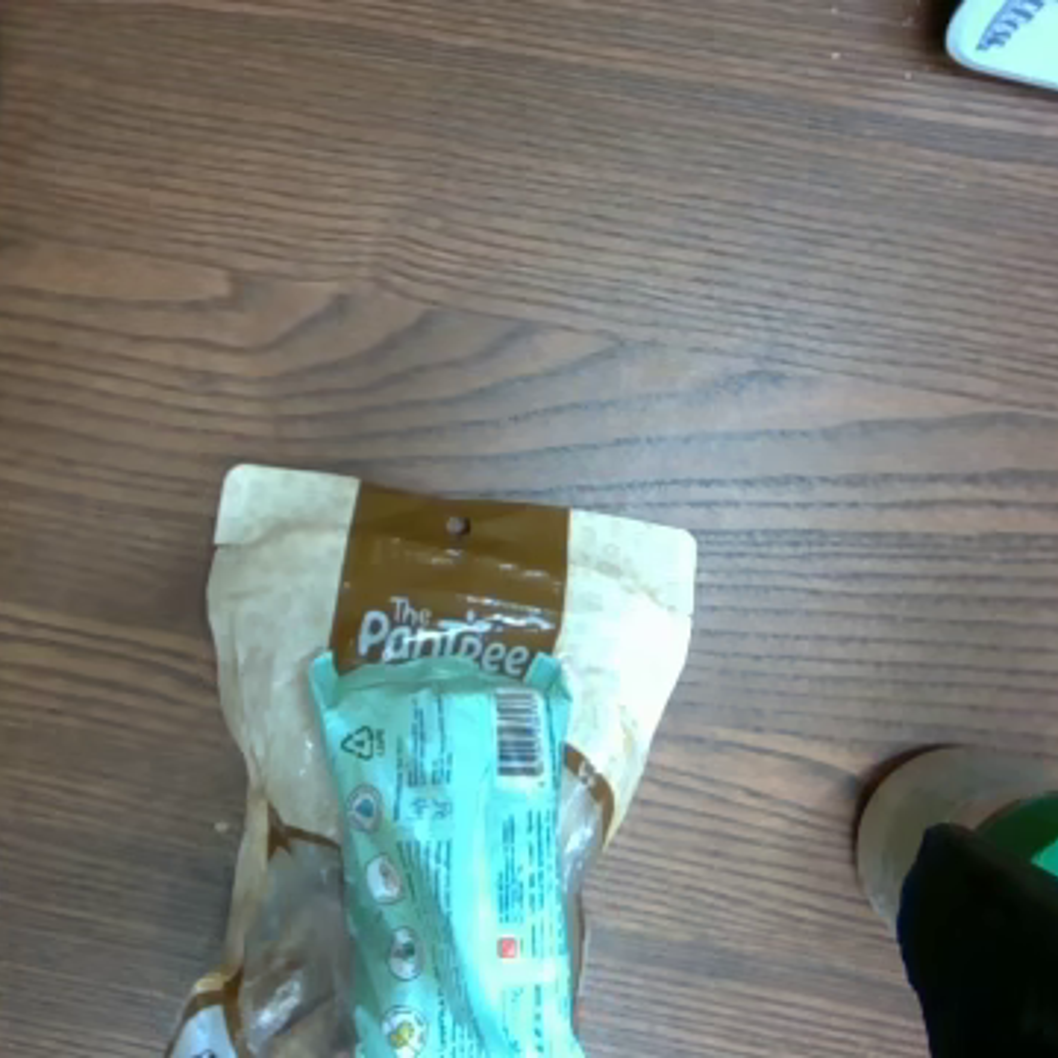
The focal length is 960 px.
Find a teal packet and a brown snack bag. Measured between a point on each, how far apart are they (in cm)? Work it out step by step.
Teal packet: pixel (442, 730), depth: about 26.6 cm
Brown snack bag: pixel (377, 574), depth: about 29.2 cm
Difference in the image plane: about 4.6 cm
Depth difference = 29.2 - 26.6 = 2.6 cm
Straight-line distance = sqrt(difference in the image plane^2 + depth difference^2) = sqrt(4.6^2 + 2.6^2) = 5.3 cm
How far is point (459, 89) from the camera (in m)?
0.32
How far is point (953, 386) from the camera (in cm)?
31.3
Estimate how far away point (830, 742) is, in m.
0.31
